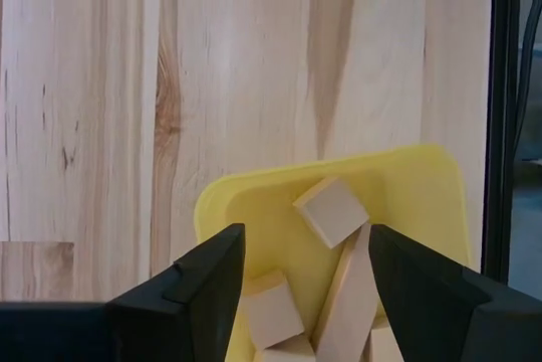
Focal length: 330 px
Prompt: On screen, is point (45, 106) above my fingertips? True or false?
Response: True

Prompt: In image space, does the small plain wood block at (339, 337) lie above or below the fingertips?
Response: Below

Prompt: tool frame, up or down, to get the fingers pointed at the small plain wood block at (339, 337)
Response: Down

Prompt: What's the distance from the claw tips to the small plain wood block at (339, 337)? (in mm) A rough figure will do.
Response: ~114mm

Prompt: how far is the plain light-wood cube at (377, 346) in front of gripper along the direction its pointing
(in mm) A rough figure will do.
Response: ~58mm

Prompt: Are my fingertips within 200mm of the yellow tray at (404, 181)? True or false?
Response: True

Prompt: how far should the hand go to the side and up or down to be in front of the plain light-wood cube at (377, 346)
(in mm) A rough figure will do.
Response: Right: 48mm / down: 107mm

